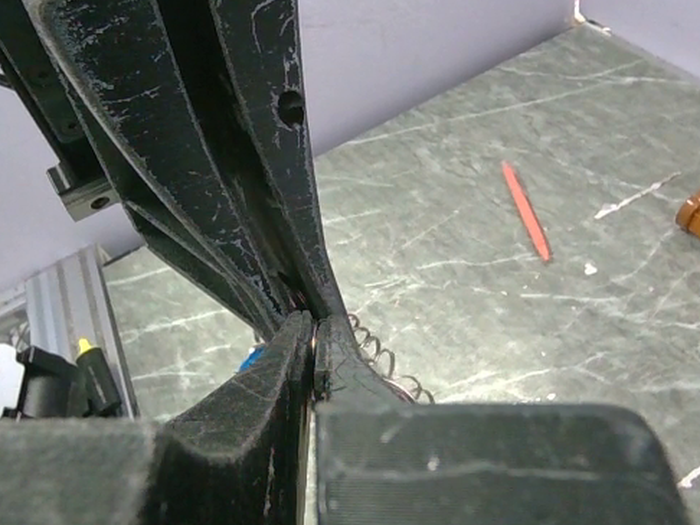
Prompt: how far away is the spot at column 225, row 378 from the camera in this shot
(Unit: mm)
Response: about 540 millimetres

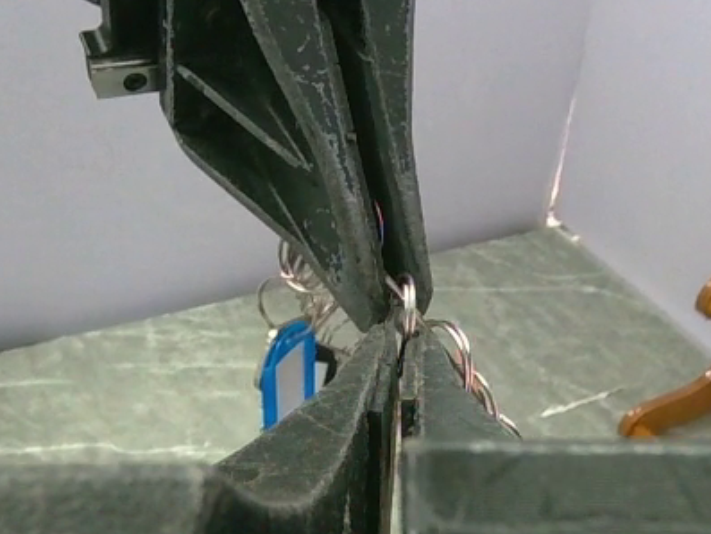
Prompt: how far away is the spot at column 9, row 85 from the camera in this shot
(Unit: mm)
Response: about 617 millimetres

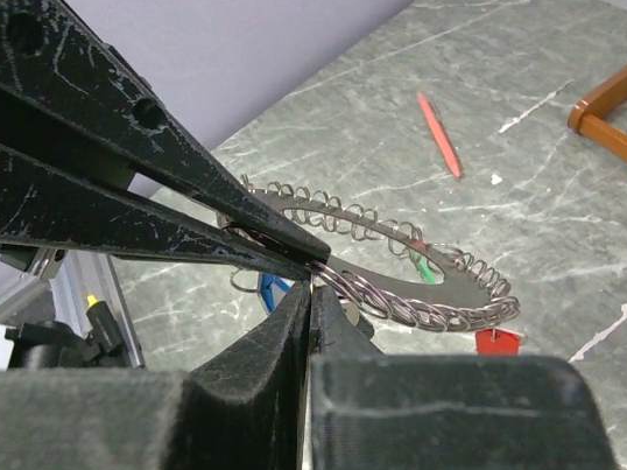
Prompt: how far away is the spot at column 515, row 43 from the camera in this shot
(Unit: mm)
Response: about 568 millimetres

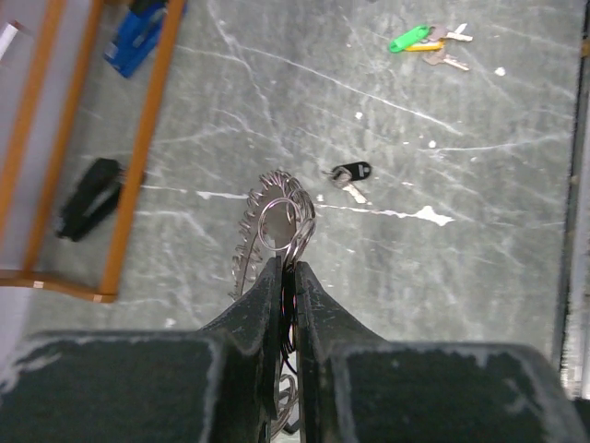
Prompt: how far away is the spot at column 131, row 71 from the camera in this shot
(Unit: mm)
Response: about 568 millimetres

